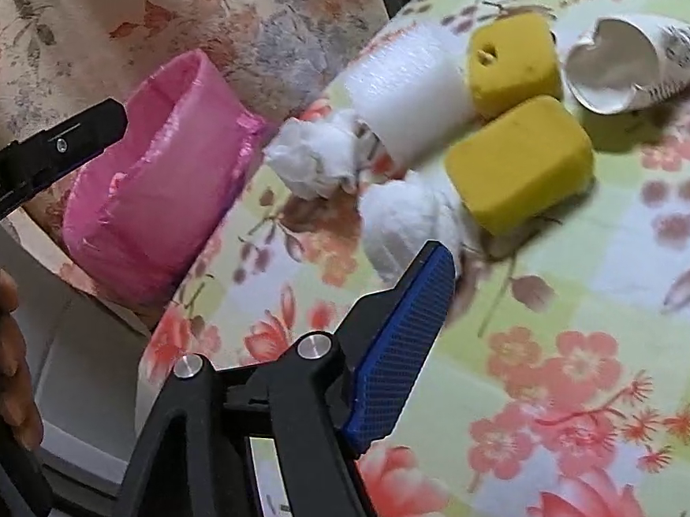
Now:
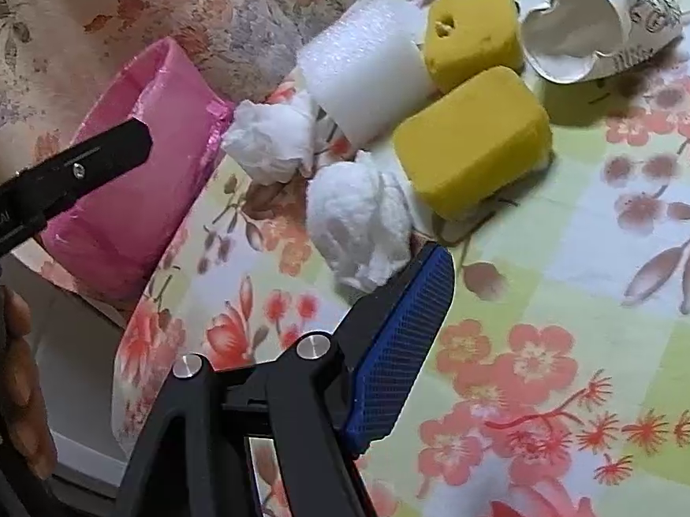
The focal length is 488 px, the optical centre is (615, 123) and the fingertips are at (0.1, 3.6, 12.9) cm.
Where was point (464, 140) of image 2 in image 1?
[515, 164]
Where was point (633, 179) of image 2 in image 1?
[668, 201]
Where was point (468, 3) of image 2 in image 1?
[509, 33]
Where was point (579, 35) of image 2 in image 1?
[619, 70]
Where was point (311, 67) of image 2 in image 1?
[358, 88]
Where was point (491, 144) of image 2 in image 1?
[541, 168]
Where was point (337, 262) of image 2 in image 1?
[391, 274]
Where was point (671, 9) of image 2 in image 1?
out of view
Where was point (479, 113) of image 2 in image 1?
[527, 139]
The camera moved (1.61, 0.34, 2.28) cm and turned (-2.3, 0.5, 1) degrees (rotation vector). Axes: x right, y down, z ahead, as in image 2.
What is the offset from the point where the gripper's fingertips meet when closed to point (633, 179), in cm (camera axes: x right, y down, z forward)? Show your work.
Same point in image 1: (668, 201)
Lens distortion: small
Corrected for the turn = (668, 201) rotated by (2.3, -0.5, -1) degrees = (665, 180)
Shift in x = 665 − 633 = 32 px
Pixels from centre = 665 − 615 = 50 px
Depth = (focal length × move right − pixels from centre × move ahead) / shift = (488 × 1.61 − 50 × 2.28) / 32 = (785.68 − 114) / 32 = 671.68 / 32 = 21.0 cm
Right of the camera = (x − centre x) × depth / focal length = (633 − 615) × 21.0 / 488 = 0.8 cm
Down from the camera = (y − centre y) × depth / focal length = (179 − 123) × 21.0 / 488 = 2.4 cm
Offset = (right, down, depth) − fingertips = (0.8, 2.4, 21.0) − (0.1, 3.6, 12.9) = (0.7, -1.2, 8.1) cm
Between the fingers? no
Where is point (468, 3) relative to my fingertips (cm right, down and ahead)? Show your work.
Same point in image 1: (509, 33)
Lens distortion: too large to triangulate
Depth by eye ≈ 27.4 cm
Right of the camera ≈ -8.7 cm
Down from the camera ≈ -7.1 cm
Offset = (right, down, depth) − fingertips = (-8.7, -7.1, 27.4) − (0.1, 3.6, 12.9) = (-8.8, -10.7, 14.5) cm
Between the fingers? no
